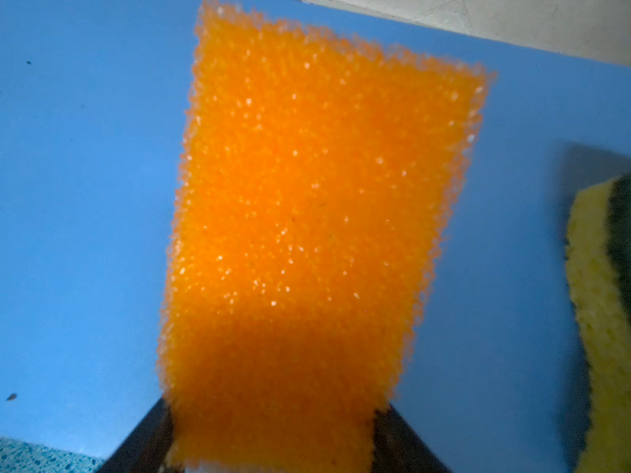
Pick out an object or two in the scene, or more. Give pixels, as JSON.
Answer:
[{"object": "orange sponge", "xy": [314, 205]}]

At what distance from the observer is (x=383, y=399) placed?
0.276 ft

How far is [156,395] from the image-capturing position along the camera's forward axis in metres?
0.092

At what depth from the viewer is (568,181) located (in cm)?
13.7

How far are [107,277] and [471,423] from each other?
0.151 metres

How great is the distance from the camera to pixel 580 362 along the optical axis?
12.4cm

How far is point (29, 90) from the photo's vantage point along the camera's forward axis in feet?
0.319

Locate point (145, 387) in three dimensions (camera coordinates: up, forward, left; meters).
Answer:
(-0.053, 0.091, 0.064)

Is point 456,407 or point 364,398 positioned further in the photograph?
point 456,407

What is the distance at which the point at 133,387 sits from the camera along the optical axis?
0.090 meters

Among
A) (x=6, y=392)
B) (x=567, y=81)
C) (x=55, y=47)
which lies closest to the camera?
(x=6, y=392)

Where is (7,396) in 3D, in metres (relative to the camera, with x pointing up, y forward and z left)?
(-0.055, 0.081, 0.113)

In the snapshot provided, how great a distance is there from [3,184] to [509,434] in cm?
22.1

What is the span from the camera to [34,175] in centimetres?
9.3

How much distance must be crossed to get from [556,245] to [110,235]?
18.8 cm

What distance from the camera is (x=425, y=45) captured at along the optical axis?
138 millimetres

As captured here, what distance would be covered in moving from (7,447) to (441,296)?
0.324 metres

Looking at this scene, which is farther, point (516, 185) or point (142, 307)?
point (516, 185)
